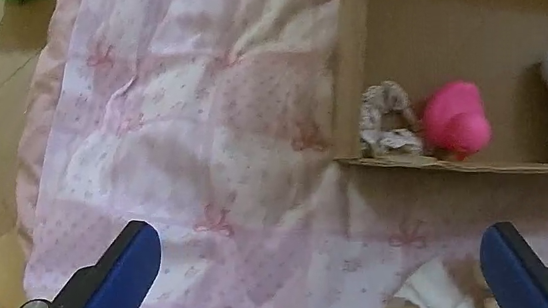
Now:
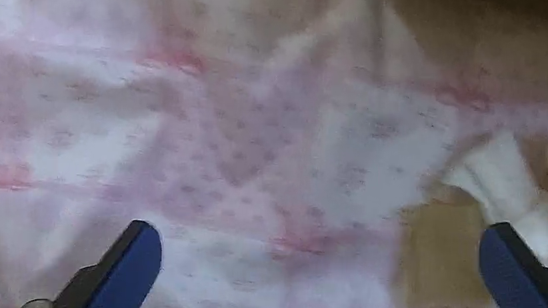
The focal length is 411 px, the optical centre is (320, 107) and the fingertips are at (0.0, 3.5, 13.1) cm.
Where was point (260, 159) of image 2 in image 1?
[273, 287]
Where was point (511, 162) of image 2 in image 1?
[440, 279]
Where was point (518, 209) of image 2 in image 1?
out of view
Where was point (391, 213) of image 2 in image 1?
out of view
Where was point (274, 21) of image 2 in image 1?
[278, 202]
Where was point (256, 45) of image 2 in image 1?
[268, 217]
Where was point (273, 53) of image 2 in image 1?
[279, 222]
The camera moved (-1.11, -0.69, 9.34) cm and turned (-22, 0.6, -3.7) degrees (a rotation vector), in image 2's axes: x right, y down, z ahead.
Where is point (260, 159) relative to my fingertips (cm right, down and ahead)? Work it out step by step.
Match in image 1: (273, 287)
Lens distortion: too large to triangulate
Depth by eye ~ 14.8 cm
Right of the camera = (x - centre x) * depth / focal length = (260 - 320) * 14.8 / 411 = -2.2 cm
Down from the camera = (y - centre y) * depth / focal length = (159 - 107) * 14.8 / 411 = 1.9 cm
Offset = (right, down, depth) - fingertips = (-2.2, 1.9, 14.8) - (0.0, 3.5, 13.1) = (-2.2, -1.6, 1.7) cm
If I closed now, would that point be between the fingertips? no
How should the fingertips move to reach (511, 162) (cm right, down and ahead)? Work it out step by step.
Match in image 1: (440, 279)
Lens distortion: significant, but it mostly cancels in the depth
With the camera's turn undone = (440, 279) rotated by (22, -0.6, 3.7) degrees = (420, 118)
Shift in x = 420 - 511 = -91 px
Pixels from centre = 420 - 320 = 100 px
Depth = (focal length * move right - pixels from centre * move ahead) / shift = (411 * (-1.11) - 100 * 9.34) / (-91) = (-456.21 - 934) / (-91) = -1390.21 / (-91) = 15.3 cm
Right of the camera ~ 7.7 cm
Down from the camera ~ 2.2 cm
Offset = (right, down, depth) - fingertips = (7.7, 2.2, 15.3) - (0.0, 3.5, 13.1) = (7.7, -1.3, 2.2) cm
If I closed now, would that point be between the fingertips? no
